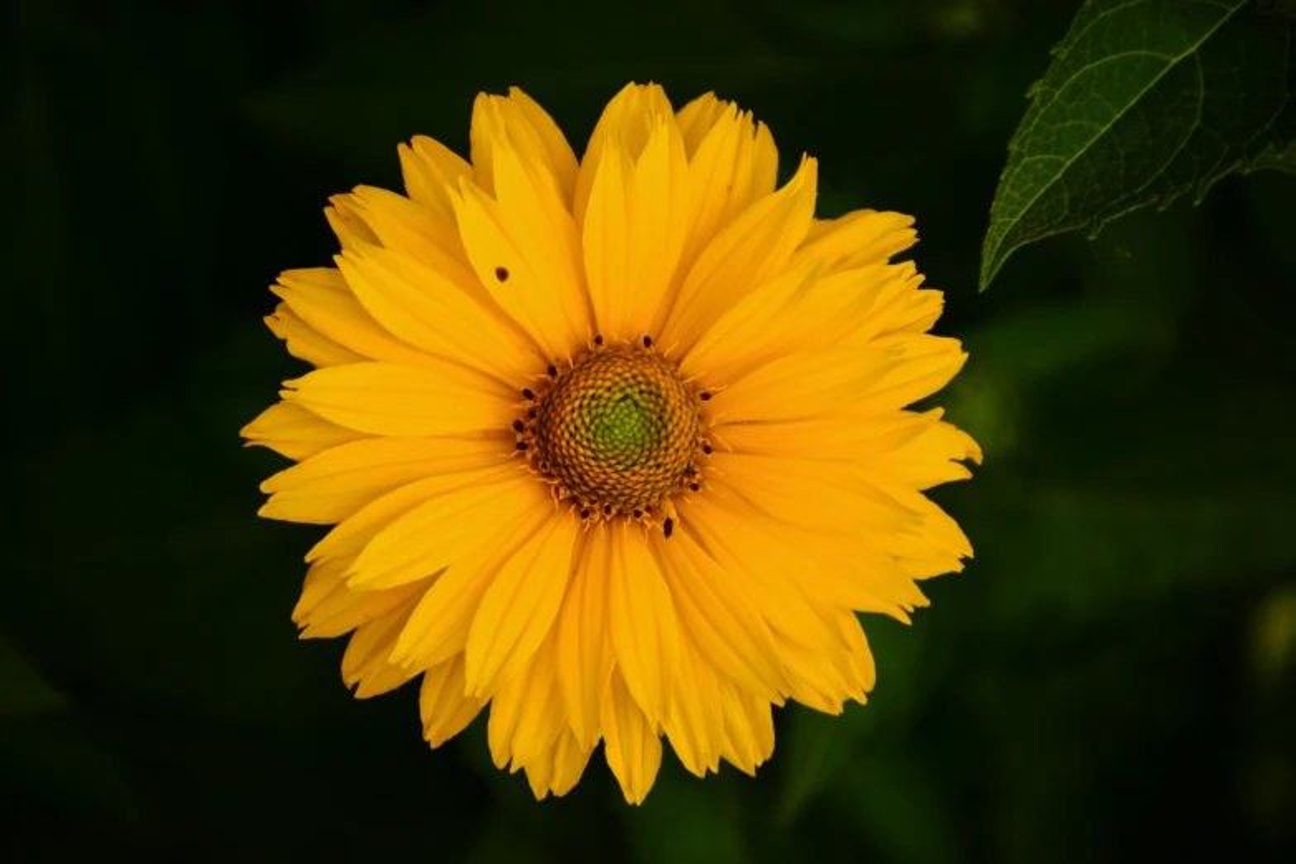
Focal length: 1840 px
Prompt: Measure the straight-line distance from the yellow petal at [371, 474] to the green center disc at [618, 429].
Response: 2.5 centimetres

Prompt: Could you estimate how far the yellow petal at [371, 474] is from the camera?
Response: 17.5 centimetres

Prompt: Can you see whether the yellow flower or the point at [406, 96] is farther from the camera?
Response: the point at [406, 96]

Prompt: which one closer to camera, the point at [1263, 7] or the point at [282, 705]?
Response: the point at [1263, 7]

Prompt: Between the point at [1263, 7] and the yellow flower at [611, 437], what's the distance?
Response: 7.5 centimetres

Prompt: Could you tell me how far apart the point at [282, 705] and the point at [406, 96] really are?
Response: 7.8 centimetres

